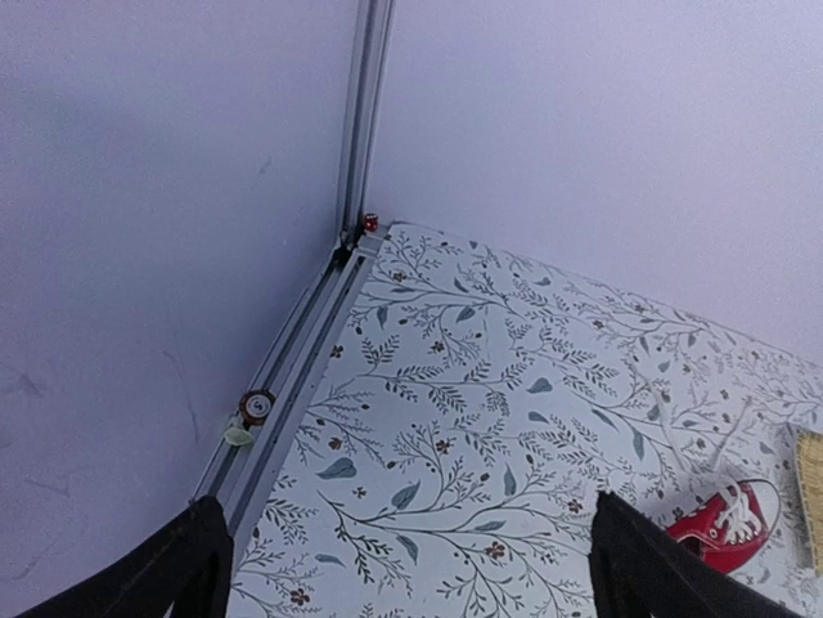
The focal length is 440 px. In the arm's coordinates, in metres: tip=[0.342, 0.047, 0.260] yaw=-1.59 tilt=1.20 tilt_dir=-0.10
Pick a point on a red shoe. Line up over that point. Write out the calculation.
Red shoe: pixel (727, 531)
Where the gripper would land: (347, 597)
Offset right in the picture ≈ 0.338 m
Offset up in the picture ≈ 0.018 m
Picture right, in the arm's axes = (cos(yaw), sin(yaw)) = (cos(-1.59), sin(-1.59)) = (-0.019, -1.000)
Picture up, in the arm's axes = (-sin(yaw), cos(yaw)) = (1.000, -0.019)
Move = offset right × picture right + offset up × picture up = 0.338 × (-0.019, -1.000) + 0.018 × (1.000, -0.019) = (0.012, -0.338) m
Goal = tip + move = (0.342, 0.047) + (0.012, -0.338) = (0.354, -0.291) m
Distance to move = √(0.012² + (-0.338)²) = 0.338 m
Lined up already (within 0.02 m)? 0.338 ≥ 0.02, so no
